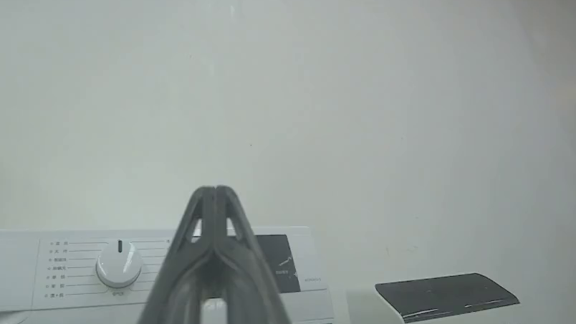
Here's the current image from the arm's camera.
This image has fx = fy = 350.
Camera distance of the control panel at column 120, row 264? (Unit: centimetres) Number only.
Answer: 40.3
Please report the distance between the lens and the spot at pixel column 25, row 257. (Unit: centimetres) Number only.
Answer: 36.6
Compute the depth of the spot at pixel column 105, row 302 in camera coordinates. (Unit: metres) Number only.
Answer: 0.389
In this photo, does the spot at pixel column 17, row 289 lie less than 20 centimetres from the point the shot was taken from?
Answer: no
